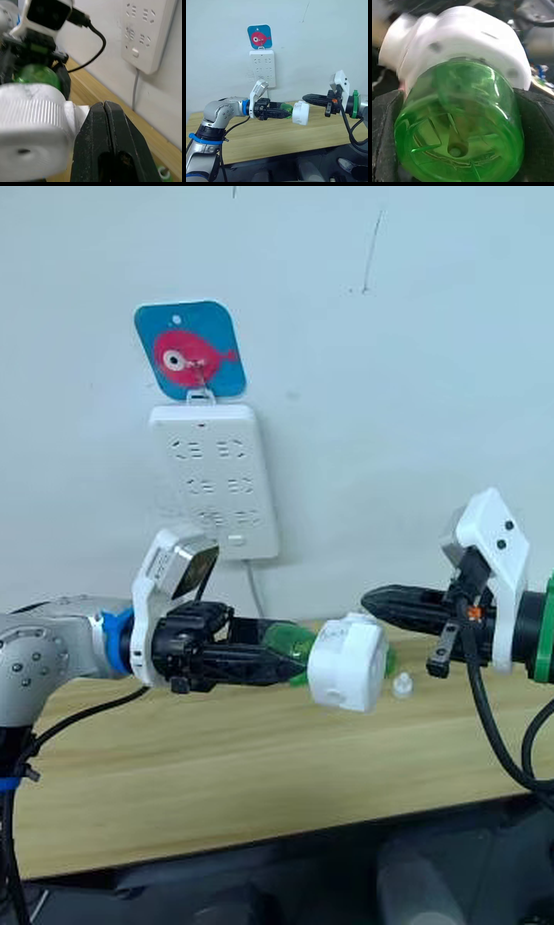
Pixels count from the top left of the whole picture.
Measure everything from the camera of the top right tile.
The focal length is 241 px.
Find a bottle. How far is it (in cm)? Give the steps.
Position in the image: (459, 124)
Opposite edges: (395, 126), (521, 126)
Size in pixels = 521 - 395 = 126 px
Actual size ~ 4.2 cm
Distance from the camera = focal length * actual size / size in pixels = 241 * 4.2 / 126 = 8.0 cm
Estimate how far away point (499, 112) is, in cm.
7.3
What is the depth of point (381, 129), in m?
0.07
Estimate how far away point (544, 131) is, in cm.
6.9
